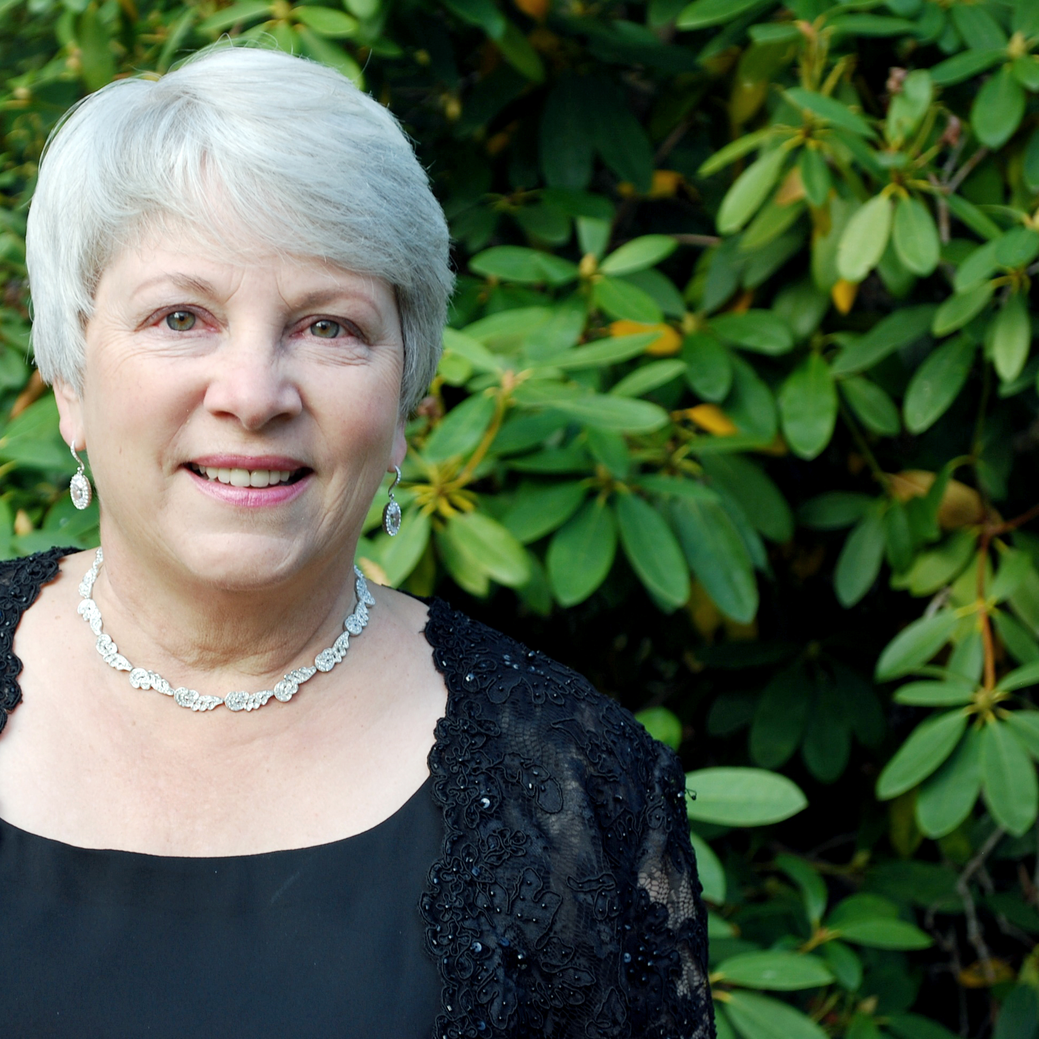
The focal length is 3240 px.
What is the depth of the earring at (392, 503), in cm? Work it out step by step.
Opposite edges: (395, 467), (394, 536)
Real size ≈ 3.1 cm
Size in the image = √((395 − 394)² + (536 − 467)²) = 69 px
Distance from the camera = focal length × real size / size in the image = 3240 × 3.1 / 69 = 145.6 cm
